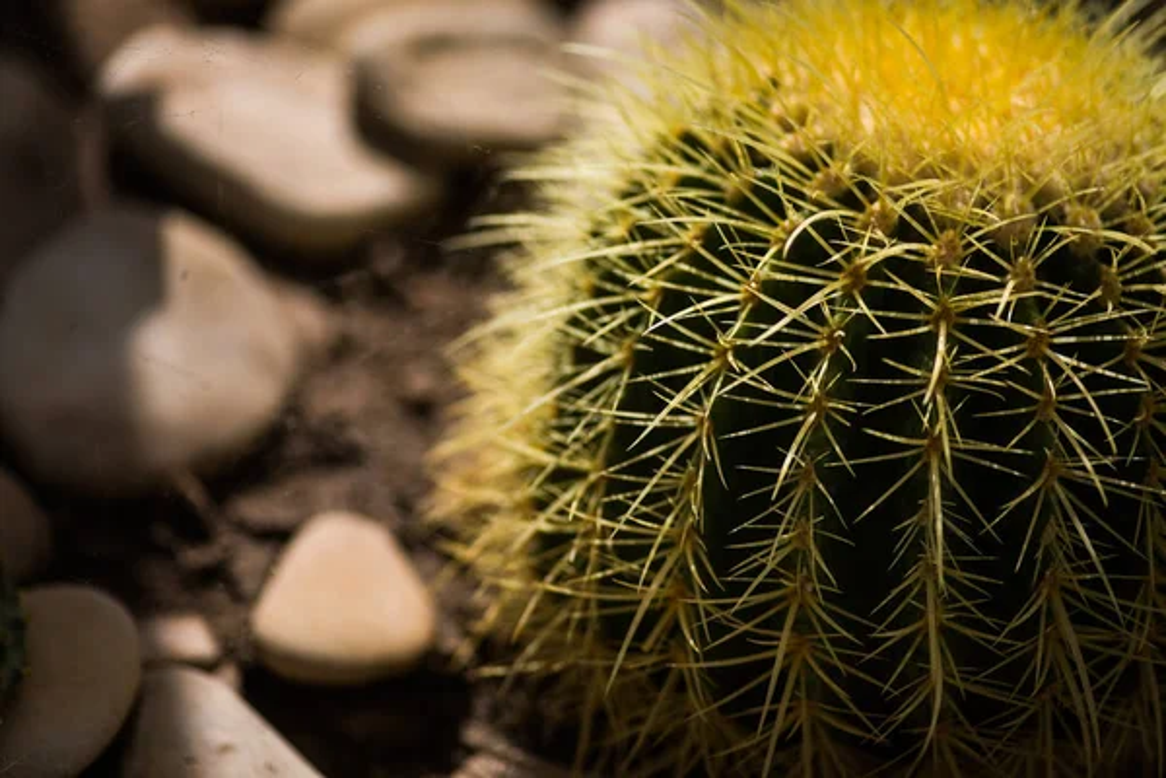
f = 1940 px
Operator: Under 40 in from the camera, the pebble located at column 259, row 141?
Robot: Yes
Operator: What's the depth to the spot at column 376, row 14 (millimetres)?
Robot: 570 mm
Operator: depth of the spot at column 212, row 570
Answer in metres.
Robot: 0.446 m
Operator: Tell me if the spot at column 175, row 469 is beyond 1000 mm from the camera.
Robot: No
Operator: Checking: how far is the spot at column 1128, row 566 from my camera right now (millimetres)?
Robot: 366 mm
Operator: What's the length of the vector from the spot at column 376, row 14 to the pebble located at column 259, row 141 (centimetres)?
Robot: 7.6 cm
